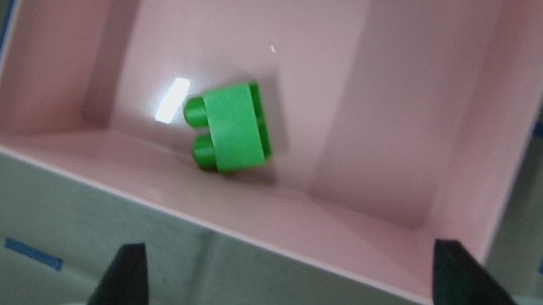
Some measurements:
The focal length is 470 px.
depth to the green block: 35.6 cm.
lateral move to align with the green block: Left 2.5 cm.
